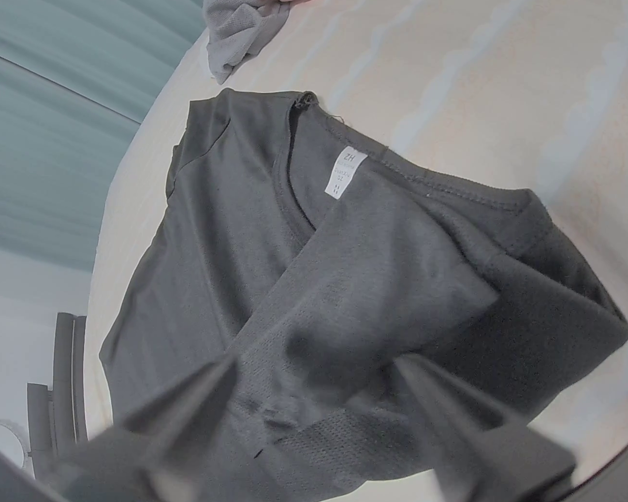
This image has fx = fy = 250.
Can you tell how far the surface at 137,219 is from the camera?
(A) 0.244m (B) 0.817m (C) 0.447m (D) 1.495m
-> (C)
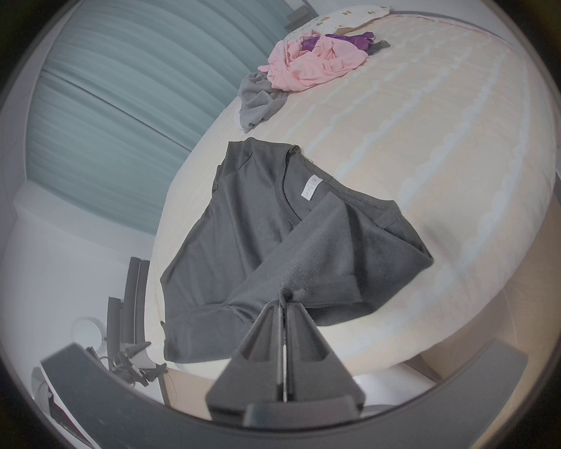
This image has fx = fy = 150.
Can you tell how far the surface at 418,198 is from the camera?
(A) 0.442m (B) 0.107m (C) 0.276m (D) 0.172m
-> (B)
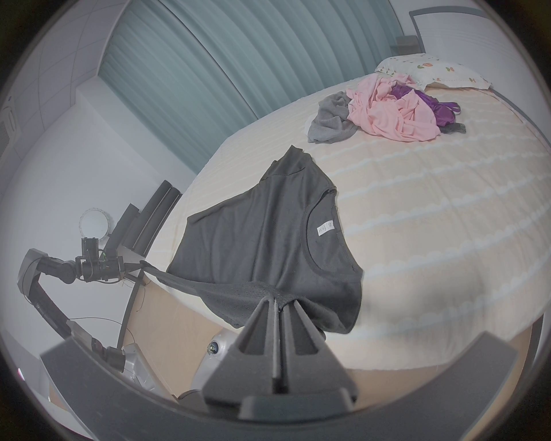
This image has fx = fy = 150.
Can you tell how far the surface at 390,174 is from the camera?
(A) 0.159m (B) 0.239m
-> (B)
